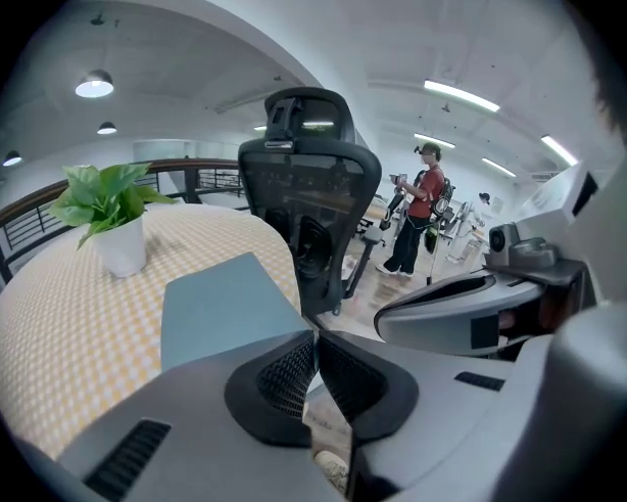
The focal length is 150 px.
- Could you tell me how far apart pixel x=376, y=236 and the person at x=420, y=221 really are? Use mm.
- Around 1153 mm.
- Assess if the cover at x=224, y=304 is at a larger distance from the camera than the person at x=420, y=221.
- No.
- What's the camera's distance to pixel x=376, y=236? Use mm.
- Around 700 mm.
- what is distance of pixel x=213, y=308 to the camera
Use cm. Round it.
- Around 14 cm.
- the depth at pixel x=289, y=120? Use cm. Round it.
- Around 32 cm.
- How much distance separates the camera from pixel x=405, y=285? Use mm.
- Around 1688 mm.
